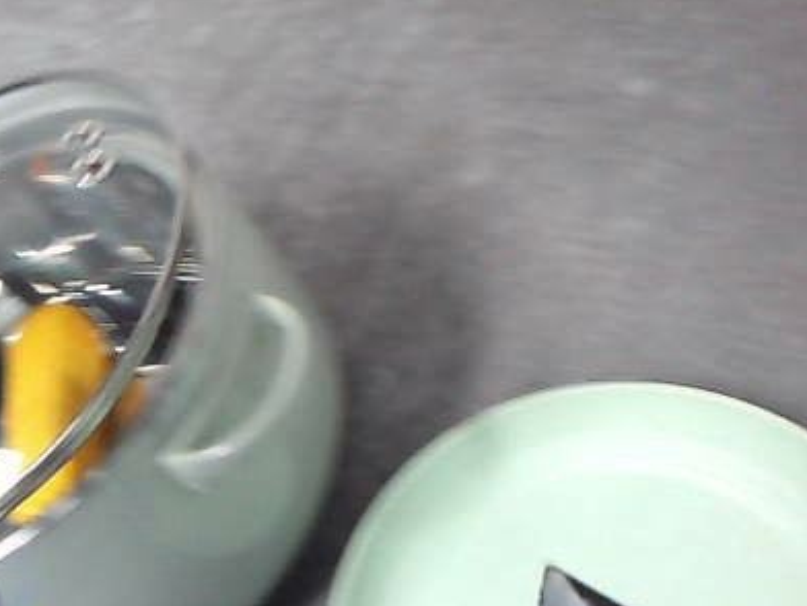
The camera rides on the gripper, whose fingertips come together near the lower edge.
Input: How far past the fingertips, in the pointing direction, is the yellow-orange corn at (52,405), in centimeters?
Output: About 26.6 cm
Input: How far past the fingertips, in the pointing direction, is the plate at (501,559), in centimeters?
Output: About 20.5 cm
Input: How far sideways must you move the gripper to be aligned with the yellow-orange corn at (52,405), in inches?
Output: 3.7 in to the left
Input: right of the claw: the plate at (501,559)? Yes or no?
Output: Yes
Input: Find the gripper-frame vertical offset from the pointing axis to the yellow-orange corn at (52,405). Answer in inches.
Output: 2.8 in down
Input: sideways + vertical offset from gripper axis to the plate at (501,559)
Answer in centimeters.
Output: 9.2 cm to the right, then 11.5 cm down
